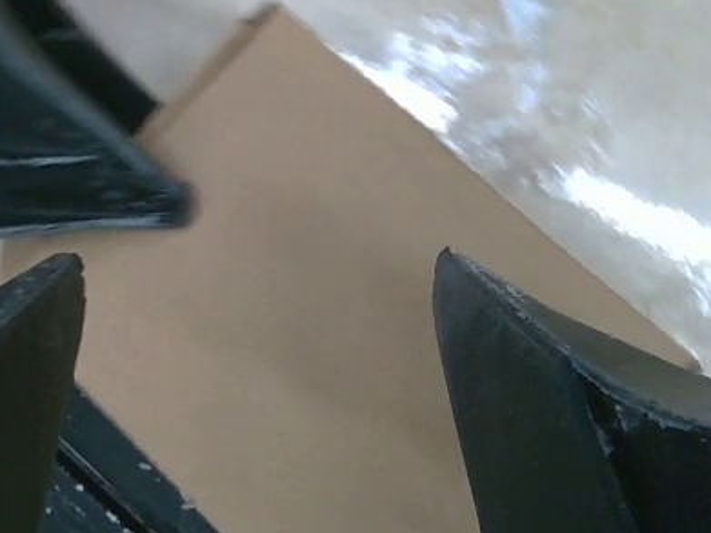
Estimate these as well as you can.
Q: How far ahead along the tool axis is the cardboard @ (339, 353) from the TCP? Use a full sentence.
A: The cardboard lies ahead of the gripper tips, along the gripper axis, by 2.2 centimeters.
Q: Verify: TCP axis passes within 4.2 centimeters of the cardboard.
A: No
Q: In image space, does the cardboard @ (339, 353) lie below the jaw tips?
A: Yes.
